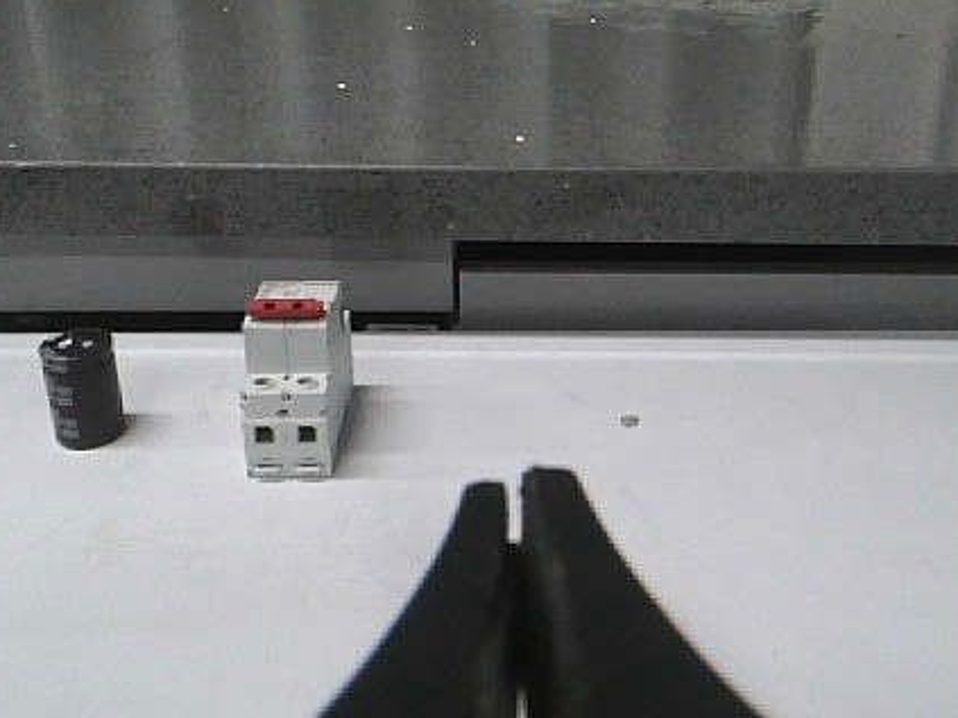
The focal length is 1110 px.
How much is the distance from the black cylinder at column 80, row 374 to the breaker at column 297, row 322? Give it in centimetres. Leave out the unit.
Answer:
9.9
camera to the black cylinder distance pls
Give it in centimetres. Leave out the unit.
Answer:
47.7
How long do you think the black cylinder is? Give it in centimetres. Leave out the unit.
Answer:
5.3
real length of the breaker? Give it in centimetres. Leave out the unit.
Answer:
8.3
